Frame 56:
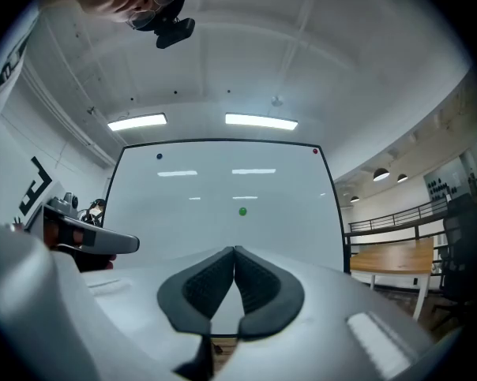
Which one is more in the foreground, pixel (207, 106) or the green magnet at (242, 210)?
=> the green magnet at (242, 210)
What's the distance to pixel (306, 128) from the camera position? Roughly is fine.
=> 9 feet
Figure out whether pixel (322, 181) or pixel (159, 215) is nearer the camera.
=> pixel (159, 215)
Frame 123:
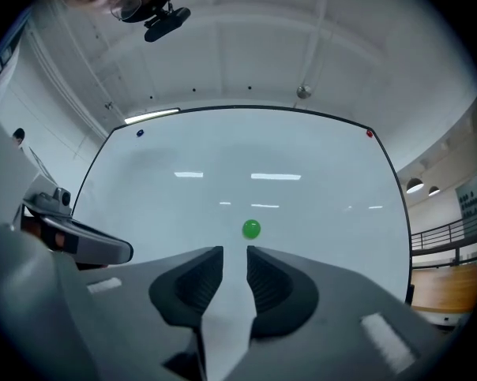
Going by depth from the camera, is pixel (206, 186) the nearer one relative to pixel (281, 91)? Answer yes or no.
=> yes
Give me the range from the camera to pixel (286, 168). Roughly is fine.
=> 1 foot
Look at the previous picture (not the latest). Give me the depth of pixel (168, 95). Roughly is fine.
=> 6 feet
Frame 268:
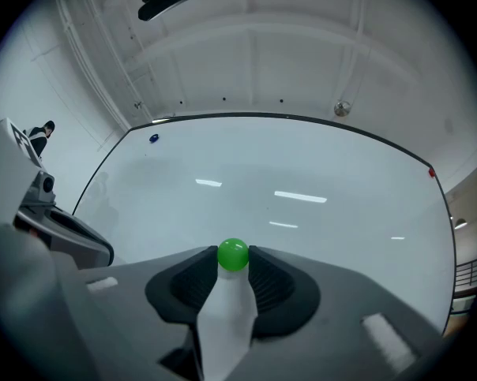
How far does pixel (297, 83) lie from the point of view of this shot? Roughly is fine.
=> 5 feet
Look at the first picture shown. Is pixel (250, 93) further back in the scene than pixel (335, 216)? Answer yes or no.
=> yes
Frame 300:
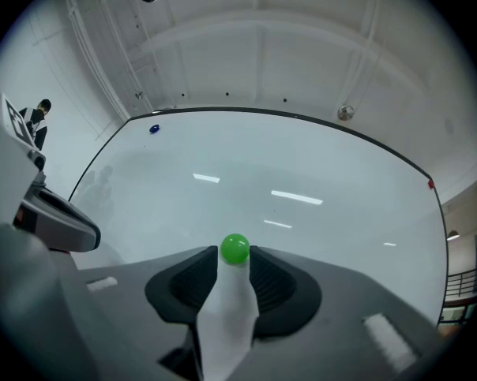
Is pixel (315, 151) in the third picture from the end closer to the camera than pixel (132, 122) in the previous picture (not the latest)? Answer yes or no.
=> yes
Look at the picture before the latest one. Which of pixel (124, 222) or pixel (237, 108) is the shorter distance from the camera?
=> pixel (124, 222)
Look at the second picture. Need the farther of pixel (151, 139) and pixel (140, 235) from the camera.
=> pixel (151, 139)
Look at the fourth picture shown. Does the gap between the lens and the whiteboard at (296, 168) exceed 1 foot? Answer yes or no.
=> no
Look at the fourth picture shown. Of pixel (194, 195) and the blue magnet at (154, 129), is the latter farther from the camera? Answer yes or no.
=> yes
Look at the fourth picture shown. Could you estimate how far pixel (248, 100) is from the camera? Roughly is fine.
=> 6 feet
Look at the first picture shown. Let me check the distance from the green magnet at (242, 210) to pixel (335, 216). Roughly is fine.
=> 2 feet
